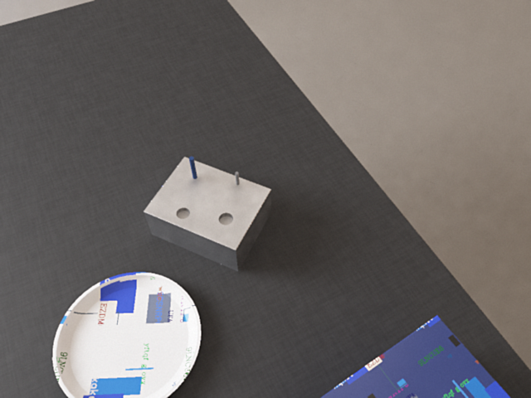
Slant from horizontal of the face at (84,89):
0 deg
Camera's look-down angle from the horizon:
54 deg
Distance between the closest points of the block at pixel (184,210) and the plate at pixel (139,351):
4.7 centimetres
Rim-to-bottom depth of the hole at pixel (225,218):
0.7 centimetres
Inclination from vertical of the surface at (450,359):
90 deg
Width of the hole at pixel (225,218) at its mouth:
1.7 centimetres
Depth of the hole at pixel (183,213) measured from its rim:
0.6 centimetres
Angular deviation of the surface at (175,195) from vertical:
90 deg
